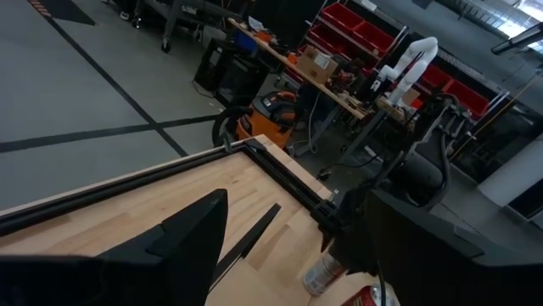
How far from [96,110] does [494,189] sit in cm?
549.3

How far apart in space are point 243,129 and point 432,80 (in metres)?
3.29

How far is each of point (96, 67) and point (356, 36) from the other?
3.38 metres

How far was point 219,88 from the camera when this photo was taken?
319.6cm

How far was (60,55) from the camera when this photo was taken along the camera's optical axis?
2.28 meters

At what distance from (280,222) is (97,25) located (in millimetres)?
3489

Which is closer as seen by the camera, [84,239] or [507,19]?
[84,239]

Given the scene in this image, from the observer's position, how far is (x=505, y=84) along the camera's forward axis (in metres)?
3.92

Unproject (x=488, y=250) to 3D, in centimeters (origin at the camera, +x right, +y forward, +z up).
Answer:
(4.9, 6.2, -2.1)

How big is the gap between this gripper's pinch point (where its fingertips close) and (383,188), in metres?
0.34

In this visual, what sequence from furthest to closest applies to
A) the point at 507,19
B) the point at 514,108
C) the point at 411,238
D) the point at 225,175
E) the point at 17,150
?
the point at 514,108
the point at 507,19
the point at 17,150
the point at 225,175
the point at 411,238

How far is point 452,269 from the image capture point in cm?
6.3

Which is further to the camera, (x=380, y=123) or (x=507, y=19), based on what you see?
(x=507, y=19)

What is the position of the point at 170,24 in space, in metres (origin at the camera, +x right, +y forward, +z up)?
(-1.295, 3.424, 1.648)

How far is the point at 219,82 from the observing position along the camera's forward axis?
3179mm

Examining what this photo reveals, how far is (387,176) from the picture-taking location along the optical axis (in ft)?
1.35

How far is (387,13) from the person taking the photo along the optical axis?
430.7cm

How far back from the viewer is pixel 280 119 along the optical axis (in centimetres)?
237.9

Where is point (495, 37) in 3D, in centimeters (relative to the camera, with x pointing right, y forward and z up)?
(315.5, 386.4, 167.3)

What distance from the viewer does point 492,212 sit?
445.0cm

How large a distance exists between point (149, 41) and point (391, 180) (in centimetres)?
382.8

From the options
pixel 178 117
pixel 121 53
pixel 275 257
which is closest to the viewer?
pixel 275 257

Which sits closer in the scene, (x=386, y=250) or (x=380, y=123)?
(x=386, y=250)

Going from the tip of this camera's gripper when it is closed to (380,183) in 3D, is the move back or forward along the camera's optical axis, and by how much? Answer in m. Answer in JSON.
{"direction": "forward", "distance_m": 0.302}

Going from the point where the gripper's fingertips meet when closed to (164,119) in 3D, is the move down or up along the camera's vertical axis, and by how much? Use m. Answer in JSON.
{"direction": "up", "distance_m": 0.327}

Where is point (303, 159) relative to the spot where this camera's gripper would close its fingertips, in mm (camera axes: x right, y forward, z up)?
(322, 2935, -22)

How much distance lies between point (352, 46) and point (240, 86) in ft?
6.93
